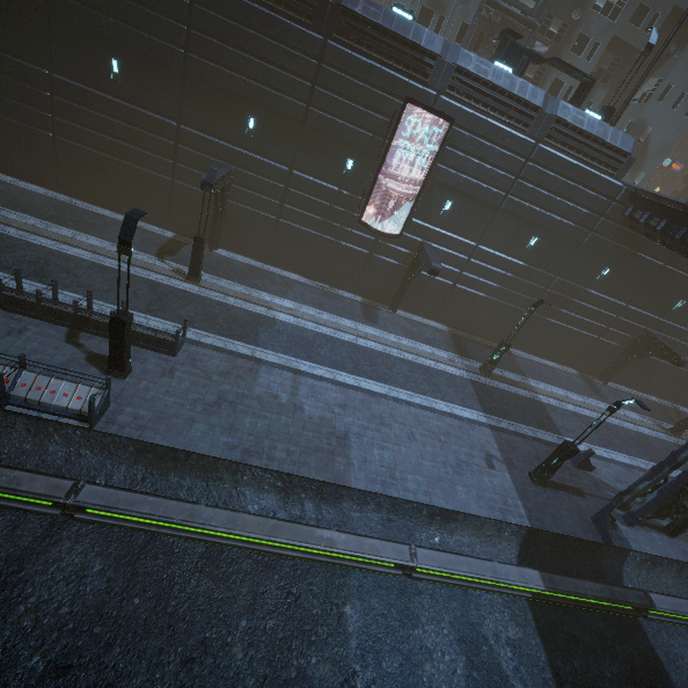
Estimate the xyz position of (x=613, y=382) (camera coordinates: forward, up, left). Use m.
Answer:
(29.05, -3.11, -21.53)

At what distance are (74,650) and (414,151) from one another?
2316cm

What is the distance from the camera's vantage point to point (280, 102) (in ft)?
61.4

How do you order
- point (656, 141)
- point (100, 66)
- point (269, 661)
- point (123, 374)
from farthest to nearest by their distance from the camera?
point (656, 141)
point (100, 66)
point (123, 374)
point (269, 661)

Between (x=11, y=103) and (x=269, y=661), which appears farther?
(x=11, y=103)

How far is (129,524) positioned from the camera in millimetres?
10344

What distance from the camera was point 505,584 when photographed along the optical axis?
1237 cm

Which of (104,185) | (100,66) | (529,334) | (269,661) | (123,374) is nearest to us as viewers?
(269,661)

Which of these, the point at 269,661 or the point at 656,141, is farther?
the point at 656,141

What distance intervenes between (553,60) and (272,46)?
50.0ft

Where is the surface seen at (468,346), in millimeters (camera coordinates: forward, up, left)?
(24757, -202, -8416)

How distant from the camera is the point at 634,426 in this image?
24.2 meters

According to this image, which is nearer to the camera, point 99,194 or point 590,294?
point 99,194

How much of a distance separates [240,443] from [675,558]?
18899 millimetres

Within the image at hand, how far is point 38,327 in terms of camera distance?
44.2 ft

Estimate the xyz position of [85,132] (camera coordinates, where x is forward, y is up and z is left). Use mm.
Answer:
(19641, 11009, 13461)

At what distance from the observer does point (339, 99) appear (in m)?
18.6

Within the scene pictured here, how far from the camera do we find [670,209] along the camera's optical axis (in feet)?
59.8

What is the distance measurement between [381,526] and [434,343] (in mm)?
13105

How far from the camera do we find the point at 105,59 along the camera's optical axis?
18047 millimetres

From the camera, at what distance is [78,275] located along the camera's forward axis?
16.5 metres

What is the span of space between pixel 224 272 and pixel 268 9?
12.4m

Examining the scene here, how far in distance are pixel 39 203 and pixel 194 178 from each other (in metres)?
7.92
